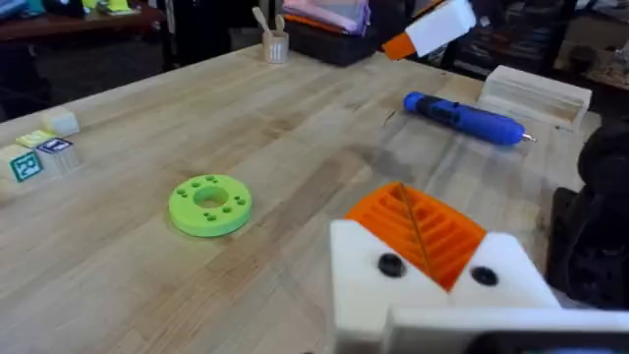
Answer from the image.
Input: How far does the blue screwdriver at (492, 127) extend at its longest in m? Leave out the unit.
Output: 0.242
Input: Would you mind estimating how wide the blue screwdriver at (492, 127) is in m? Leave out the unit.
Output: 0.044
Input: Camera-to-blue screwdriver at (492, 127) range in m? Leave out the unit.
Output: 0.598
